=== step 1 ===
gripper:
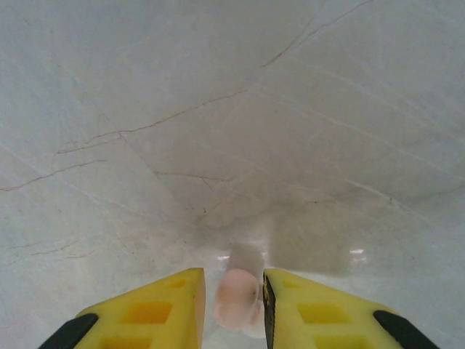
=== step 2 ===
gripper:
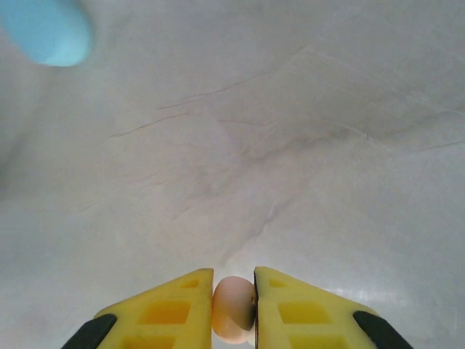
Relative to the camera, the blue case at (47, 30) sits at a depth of 16 centimetres.
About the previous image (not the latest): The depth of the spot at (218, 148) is 9 centimetres.
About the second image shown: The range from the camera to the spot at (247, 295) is 8 centimetres.
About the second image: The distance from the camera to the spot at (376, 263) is 14 centimetres.
